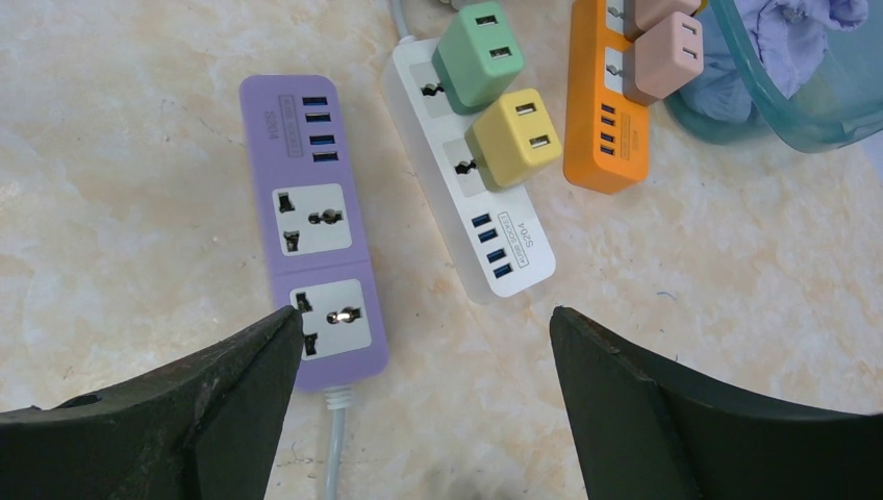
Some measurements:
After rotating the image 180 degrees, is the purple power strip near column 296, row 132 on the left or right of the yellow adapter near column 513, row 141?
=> Right
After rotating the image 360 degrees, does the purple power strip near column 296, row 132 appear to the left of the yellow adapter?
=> Yes
